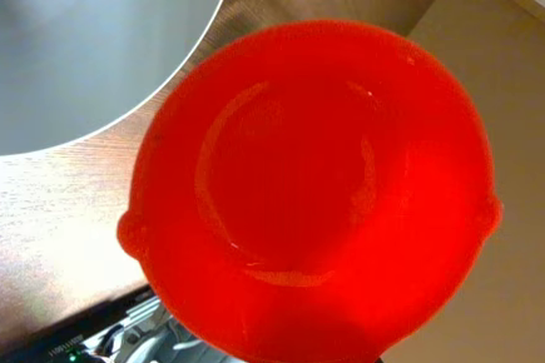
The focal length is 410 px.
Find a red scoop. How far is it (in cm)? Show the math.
Location: (308, 220)
Edge pixels: (212, 344), (411, 44)
Span in pixels = √((411 − 212)² + (344 − 44)²) = 360 px
Physical span ≈ 7.1 cm
Distance from the camera = focal length × physical span ÷ span in pixels = 410 × 7.1 ÷ 360 = 8.1 cm
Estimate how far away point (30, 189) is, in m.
0.26
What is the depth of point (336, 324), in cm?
8.8
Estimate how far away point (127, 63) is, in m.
0.15
